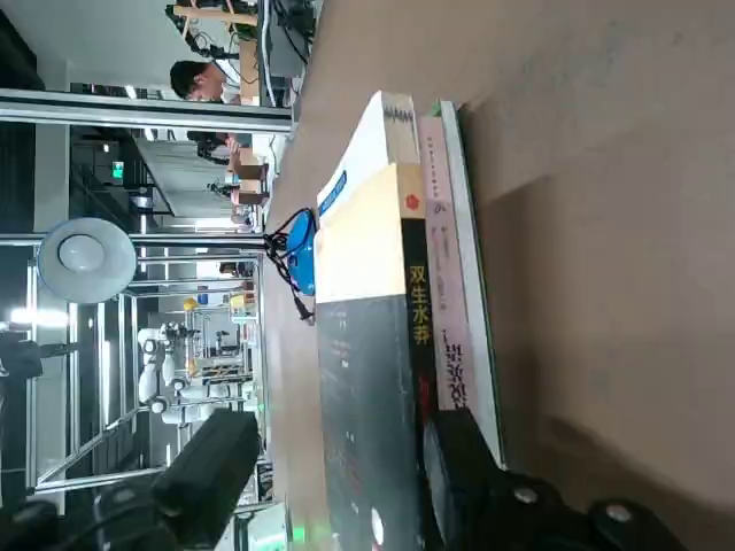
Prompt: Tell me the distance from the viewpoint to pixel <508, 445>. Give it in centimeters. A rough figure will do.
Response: 20 centimeters

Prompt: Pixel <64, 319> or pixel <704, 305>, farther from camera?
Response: pixel <64, 319>

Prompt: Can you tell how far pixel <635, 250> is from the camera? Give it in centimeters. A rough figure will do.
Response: 13 centimeters

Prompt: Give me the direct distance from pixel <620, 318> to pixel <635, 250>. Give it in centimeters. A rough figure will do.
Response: 2 centimeters

